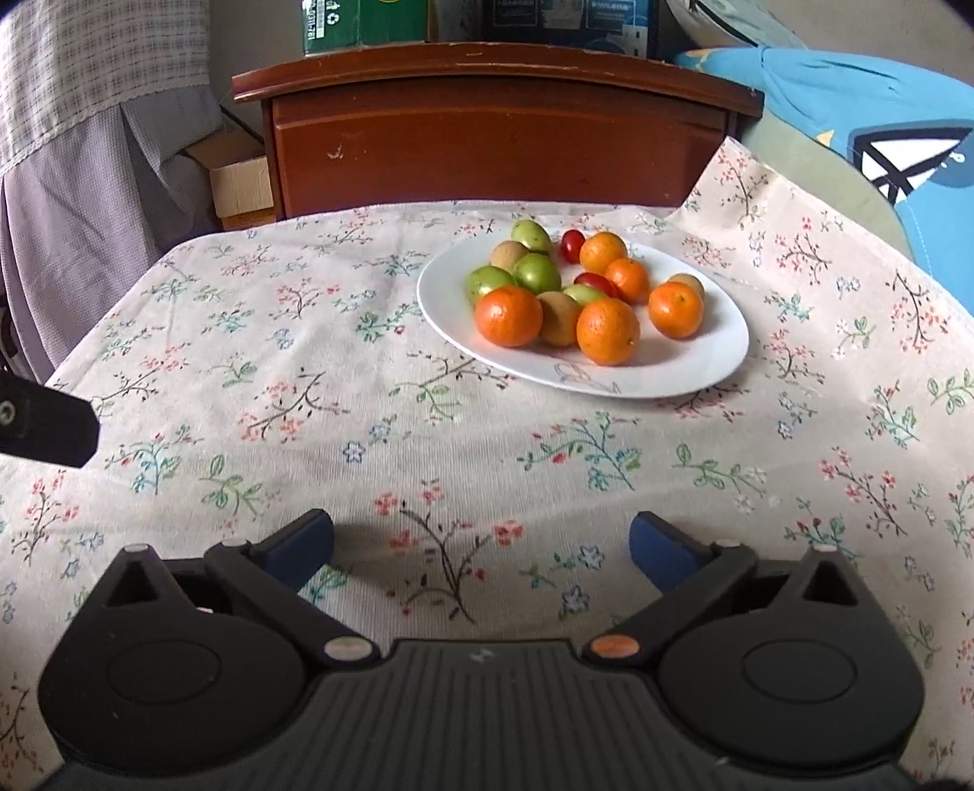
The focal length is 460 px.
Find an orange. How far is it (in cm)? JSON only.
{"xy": [607, 328], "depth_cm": 20.1}
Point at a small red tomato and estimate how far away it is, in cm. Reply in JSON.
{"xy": [586, 278], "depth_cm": 25.8}
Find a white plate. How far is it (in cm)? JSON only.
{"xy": [664, 369], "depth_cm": 21.1}
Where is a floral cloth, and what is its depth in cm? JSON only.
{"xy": [272, 375], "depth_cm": 22.0}
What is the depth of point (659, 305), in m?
0.232
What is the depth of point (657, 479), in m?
0.171
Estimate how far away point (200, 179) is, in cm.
45.4
